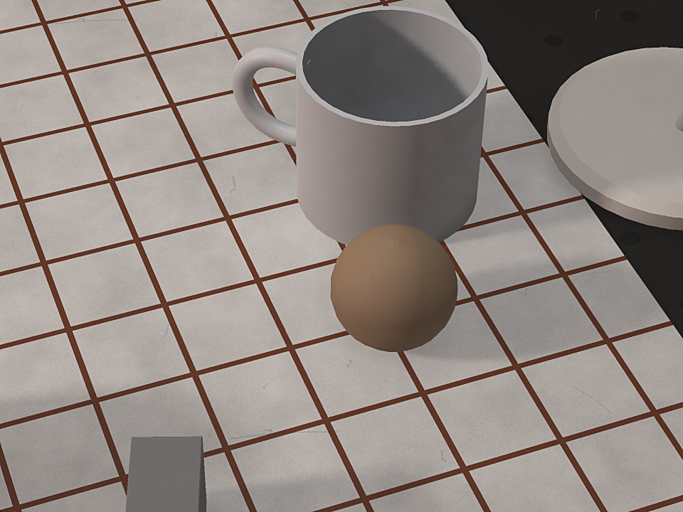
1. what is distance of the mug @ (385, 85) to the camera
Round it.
88 centimetres
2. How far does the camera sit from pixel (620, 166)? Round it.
86 centimetres
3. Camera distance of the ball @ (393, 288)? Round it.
76 centimetres
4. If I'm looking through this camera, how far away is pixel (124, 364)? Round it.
79 centimetres
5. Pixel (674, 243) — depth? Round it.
85 centimetres
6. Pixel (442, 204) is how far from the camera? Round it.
83 centimetres
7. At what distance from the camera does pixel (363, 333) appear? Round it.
77 centimetres
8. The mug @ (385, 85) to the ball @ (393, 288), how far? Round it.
16 centimetres
